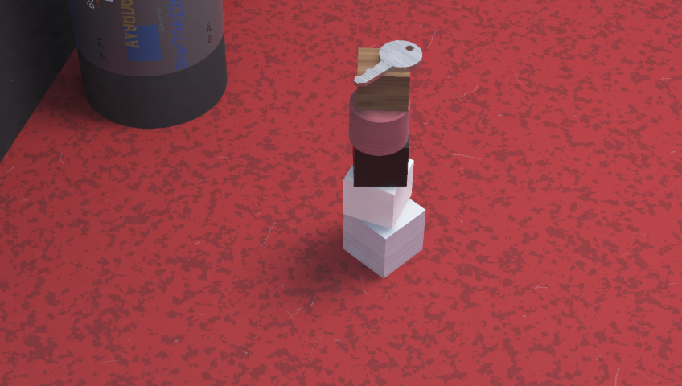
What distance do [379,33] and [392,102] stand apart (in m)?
0.231

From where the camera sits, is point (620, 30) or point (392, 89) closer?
point (392, 89)

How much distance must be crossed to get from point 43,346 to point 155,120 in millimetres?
169

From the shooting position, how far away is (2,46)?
0.691 metres

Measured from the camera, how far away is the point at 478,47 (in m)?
0.798

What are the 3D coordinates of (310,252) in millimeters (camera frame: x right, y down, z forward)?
(-17, 32, 669)

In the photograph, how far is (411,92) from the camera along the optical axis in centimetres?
76.5

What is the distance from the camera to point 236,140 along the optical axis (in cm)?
73.2

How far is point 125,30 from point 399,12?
0.210 metres

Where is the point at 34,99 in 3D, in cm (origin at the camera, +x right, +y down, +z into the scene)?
(-18.3, -5.6, 74.5)

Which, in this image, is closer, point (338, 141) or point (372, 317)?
point (372, 317)

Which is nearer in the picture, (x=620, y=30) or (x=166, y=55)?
(x=166, y=55)

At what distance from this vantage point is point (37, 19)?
2.394 ft

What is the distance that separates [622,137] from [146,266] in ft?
0.950

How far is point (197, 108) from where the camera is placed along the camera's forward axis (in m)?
0.741

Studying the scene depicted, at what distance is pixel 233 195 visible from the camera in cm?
69.9

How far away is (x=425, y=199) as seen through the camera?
69.9 centimetres
